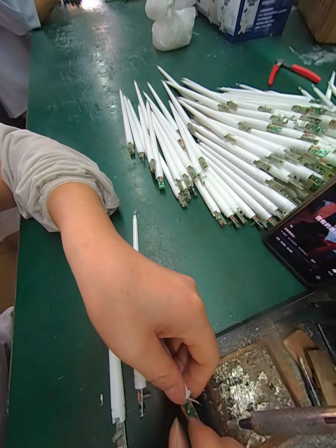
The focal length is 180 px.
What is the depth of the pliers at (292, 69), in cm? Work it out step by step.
Edge pixels: (267, 81), (320, 77)
True size across the line of sight ≈ 12.2 cm
Size in the image = √((320 - 267)² + (81 - 77)²) = 53 px
Depth = focal length · true size / size in the image = 180 · 12.2 / 53 = 41.4 cm
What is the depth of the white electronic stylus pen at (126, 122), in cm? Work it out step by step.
Edge pixels: (121, 90), (132, 155)
True size across the line of sight ≈ 12.8 cm
Size in the image = √((132 - 121)² + (155 - 90)²) = 66 px
Depth = focal length · true size / size in the image = 180 · 12.8 / 66 = 34.9 cm
